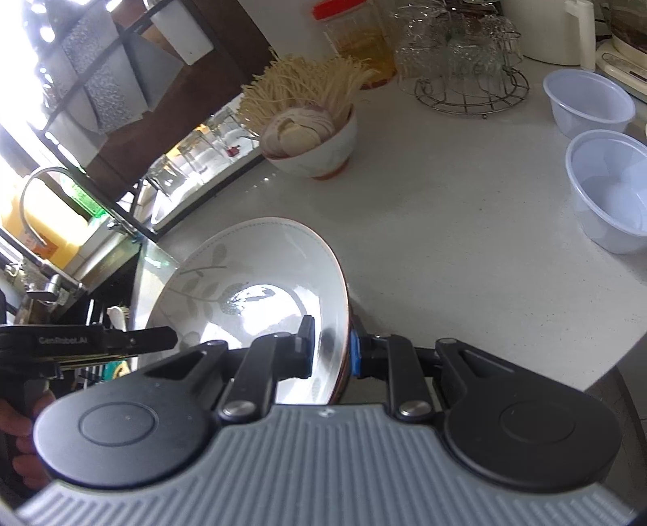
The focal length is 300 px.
> Checking: how far is the point at (342,426) from the point at (411,205), in inches?
About 9.9 inches
> Guess how far the point at (505,241) is from the lens. In inches, please.
About 8.5 inches
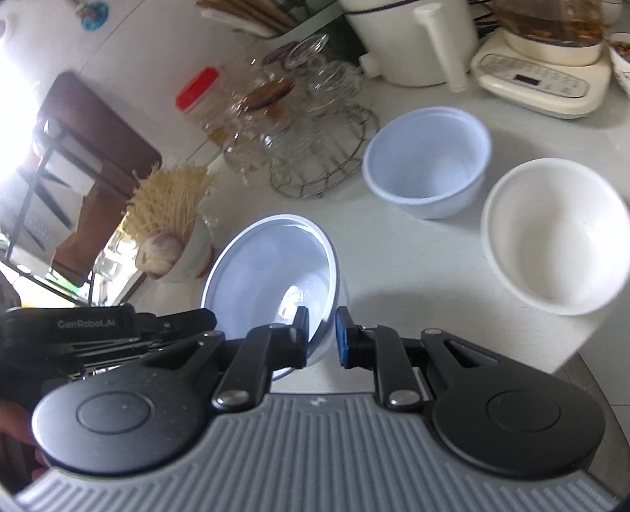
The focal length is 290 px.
> Checking: how far is the point at (306,17) from the point at (265,123), in inches?
About 9.3 inches
> Guess how far the point at (265,123) is from the lens. In inches, please.
About 10.9 inches
